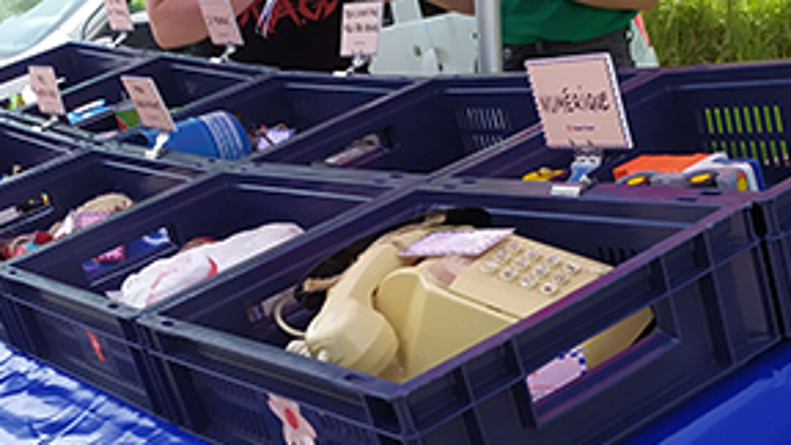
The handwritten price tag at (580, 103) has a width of 0.4 ft.
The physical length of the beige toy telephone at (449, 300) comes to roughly 1.0 ft.
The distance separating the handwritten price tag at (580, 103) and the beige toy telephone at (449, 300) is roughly 0.9 ft.
